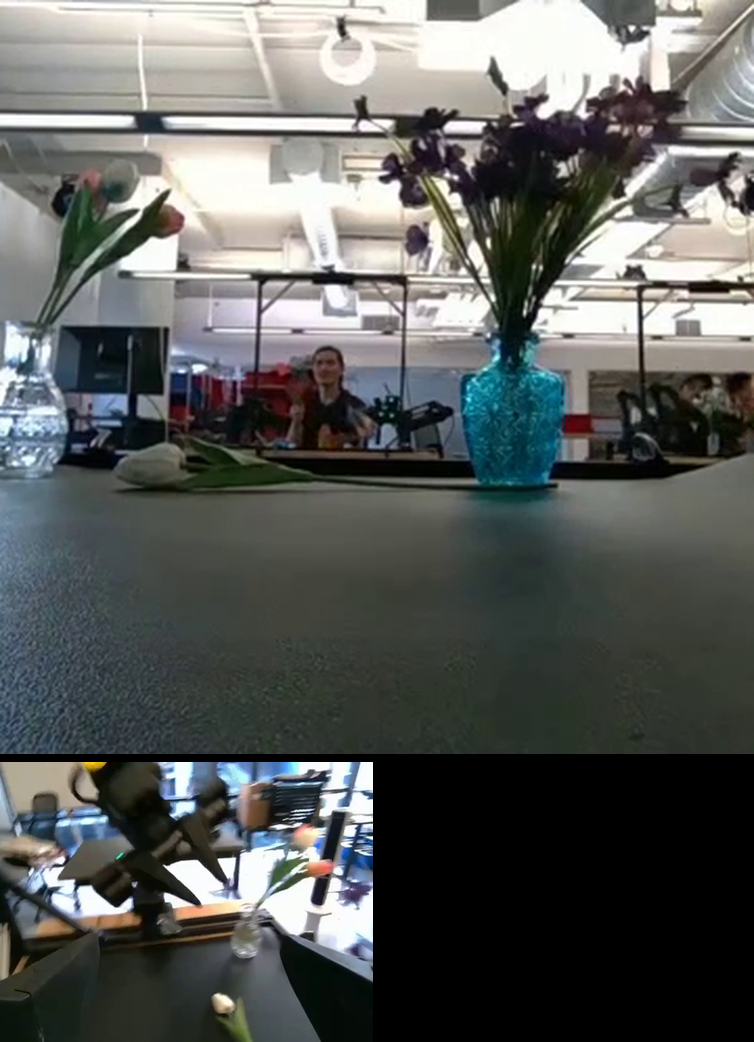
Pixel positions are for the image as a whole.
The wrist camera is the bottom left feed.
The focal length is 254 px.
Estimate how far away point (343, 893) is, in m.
2.777
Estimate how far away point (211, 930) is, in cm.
75.0
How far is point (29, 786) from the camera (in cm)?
271.6
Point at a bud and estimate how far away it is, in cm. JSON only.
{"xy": [224, 1004], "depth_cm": 51.1}
